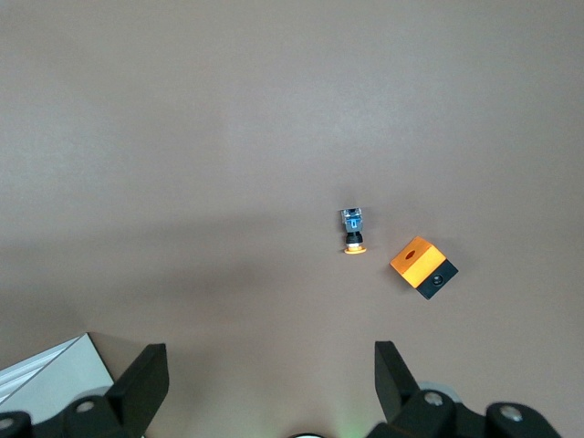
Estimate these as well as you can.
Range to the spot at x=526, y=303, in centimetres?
Looks like 66.7 cm.
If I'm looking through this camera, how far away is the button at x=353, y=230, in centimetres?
Roughly 60.5 cm.
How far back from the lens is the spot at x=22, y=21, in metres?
About 0.571 m.
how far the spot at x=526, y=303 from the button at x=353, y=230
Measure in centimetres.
~37.6 cm
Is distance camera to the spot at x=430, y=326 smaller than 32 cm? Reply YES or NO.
NO
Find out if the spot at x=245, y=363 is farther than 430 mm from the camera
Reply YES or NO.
YES
